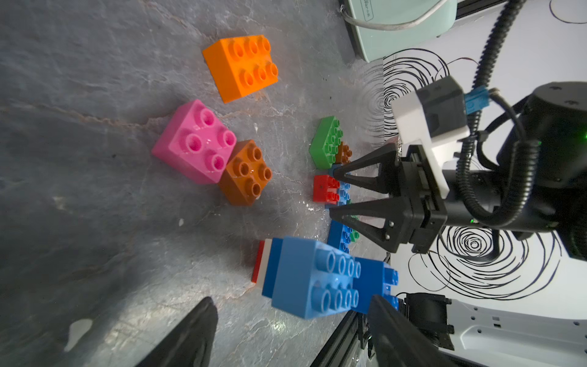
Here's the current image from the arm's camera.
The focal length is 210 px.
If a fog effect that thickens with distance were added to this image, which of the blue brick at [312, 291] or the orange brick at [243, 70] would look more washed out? the orange brick
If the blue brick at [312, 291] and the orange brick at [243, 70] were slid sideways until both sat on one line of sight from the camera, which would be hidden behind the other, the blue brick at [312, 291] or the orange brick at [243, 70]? the orange brick
